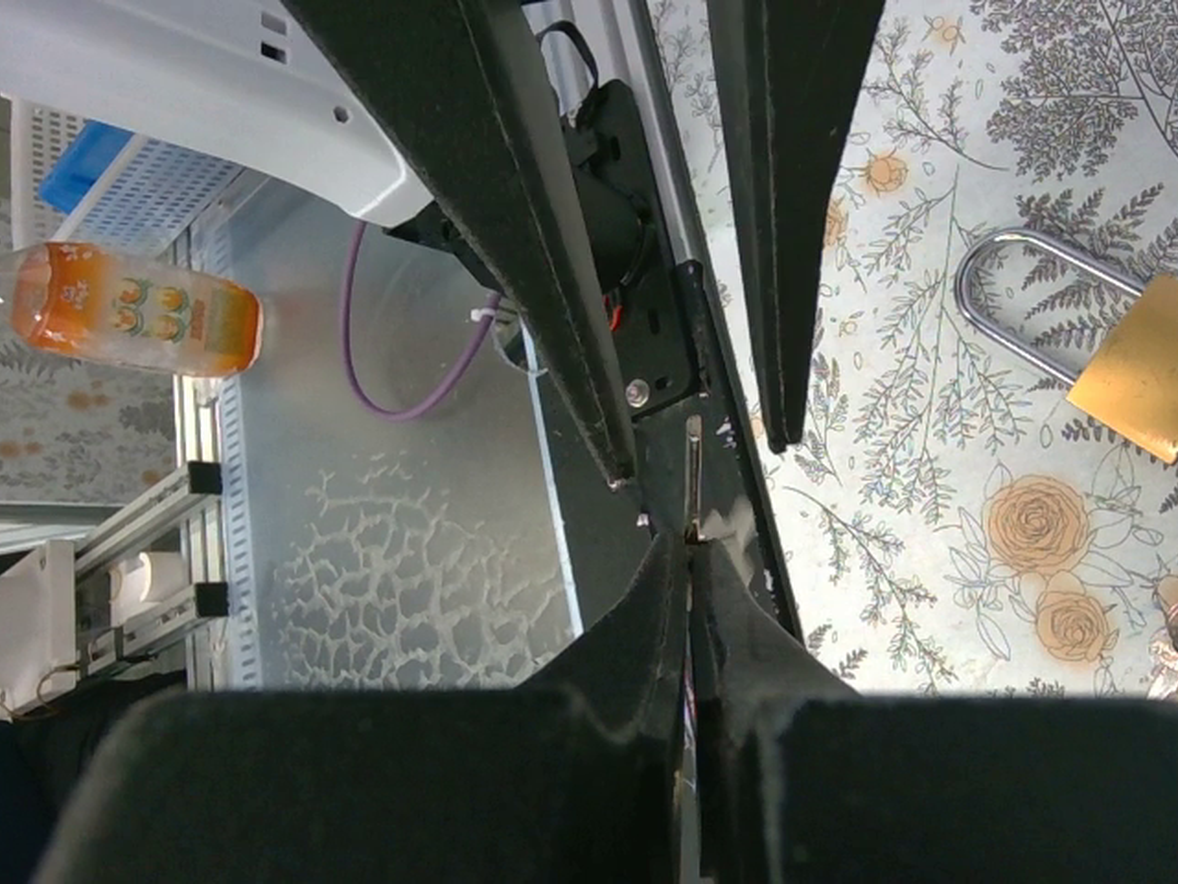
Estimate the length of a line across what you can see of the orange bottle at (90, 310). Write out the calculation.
Physical size ≈ 8.1 cm
Endpoints: (79, 357), (106, 250)
Size in pixels = √((106 − 79)² + (357 − 250)²) = 110 px
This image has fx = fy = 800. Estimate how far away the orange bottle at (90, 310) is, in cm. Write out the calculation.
Depth = focal length × physical size ÷ size in pixels = 800 × 8.1 ÷ 110 = 58.9 cm
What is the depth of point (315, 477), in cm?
60.7
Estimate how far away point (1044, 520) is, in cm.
31.7
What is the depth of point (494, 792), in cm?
3.2
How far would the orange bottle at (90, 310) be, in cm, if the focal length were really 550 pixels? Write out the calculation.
Depth = focal length × physical size ÷ size in pixels = 550 × 8.1 ÷ 110 = 40.5 cm
